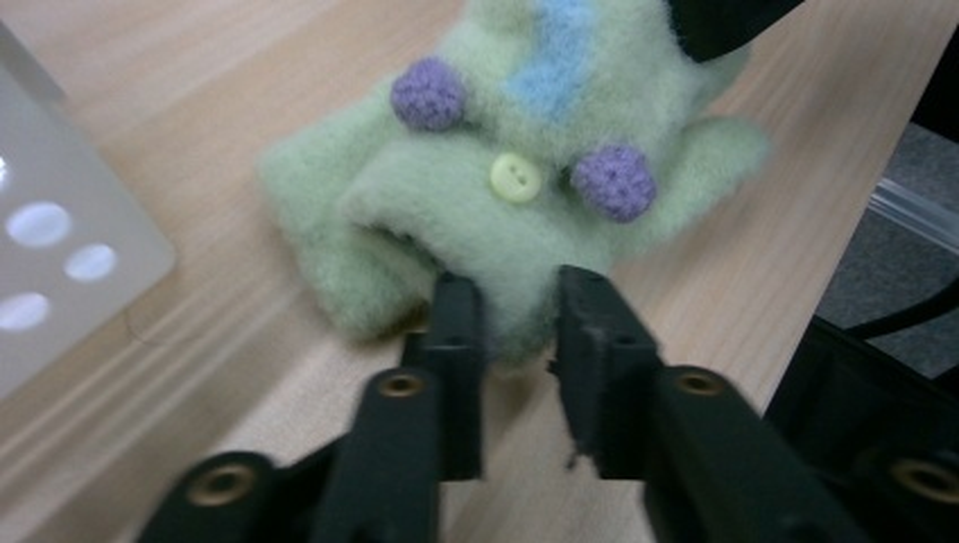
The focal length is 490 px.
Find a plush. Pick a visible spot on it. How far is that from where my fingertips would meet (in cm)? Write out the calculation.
Where the fingertips would meet: pixel (521, 304), depth ~ 11.4 cm
Plush: pixel (530, 154), depth ~ 10.6 cm
Ahead = object depth - fingertip depth = 10.6 - 11.4 = -0.8 cm
Right of the fingertips ~ 0.1 cm
Down from the fingertips ~ -3.3 cm
Distance = sqrt(ahead**2 + right**2 + down**2) = sqrt((-0.8)**2 + 0.1**2 + (-3.3)**2) = 3.4 cm
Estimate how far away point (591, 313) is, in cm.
8.0
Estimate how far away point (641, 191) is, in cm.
9.9
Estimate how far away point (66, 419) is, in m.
0.109
